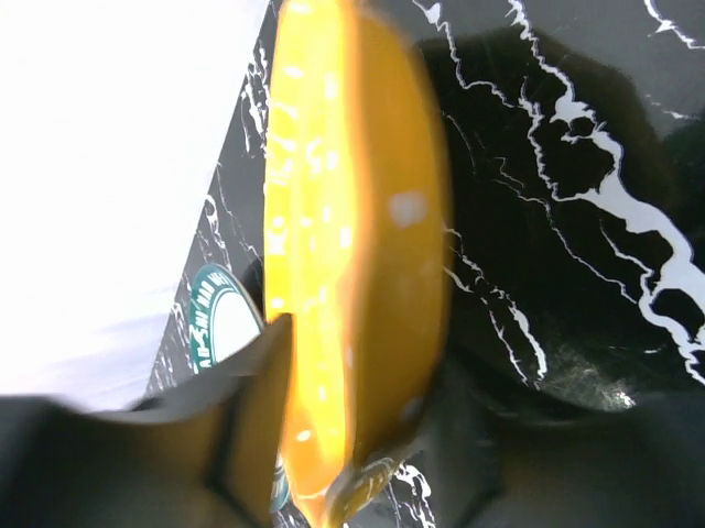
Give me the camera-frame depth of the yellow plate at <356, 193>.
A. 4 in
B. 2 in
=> A
